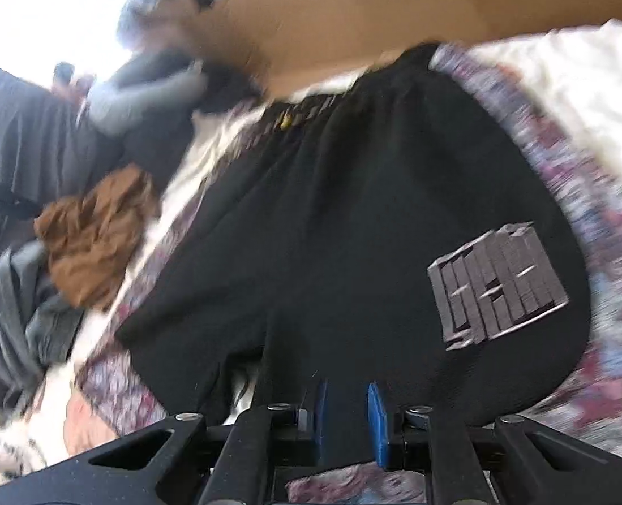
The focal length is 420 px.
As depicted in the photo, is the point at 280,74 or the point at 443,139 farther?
the point at 280,74

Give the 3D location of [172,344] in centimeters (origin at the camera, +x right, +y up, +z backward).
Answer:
(-16.1, -10.2, -46.0)

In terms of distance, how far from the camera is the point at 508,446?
0.071 meters

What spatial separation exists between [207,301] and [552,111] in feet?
1.338

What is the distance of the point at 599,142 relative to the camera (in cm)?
29.4

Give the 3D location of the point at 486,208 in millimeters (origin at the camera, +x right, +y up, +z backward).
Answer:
(134, 36, -305)

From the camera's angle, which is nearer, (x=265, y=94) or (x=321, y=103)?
(x=321, y=103)

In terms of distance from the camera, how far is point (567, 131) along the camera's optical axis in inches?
12.27

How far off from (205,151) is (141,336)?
1.176ft

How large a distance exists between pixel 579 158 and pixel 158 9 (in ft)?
2.871

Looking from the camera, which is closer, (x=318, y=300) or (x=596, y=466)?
(x=596, y=466)

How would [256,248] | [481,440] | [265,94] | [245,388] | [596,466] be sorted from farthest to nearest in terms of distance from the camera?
[265,94]
[256,248]
[245,388]
[481,440]
[596,466]

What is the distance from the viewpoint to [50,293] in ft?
2.195

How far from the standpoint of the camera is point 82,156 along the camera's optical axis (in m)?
0.813

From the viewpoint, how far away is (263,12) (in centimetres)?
71.0

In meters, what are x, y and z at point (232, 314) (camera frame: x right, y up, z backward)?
(-0.078, -0.061, -0.412)

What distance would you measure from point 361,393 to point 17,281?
0.681 m

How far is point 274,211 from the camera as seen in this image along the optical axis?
18.37 inches

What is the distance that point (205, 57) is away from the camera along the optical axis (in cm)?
89.2

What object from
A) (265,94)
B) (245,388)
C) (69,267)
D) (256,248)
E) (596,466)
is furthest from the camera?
(265,94)

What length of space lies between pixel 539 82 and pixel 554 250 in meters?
0.229

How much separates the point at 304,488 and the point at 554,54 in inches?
19.36

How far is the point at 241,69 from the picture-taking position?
91.4 centimetres
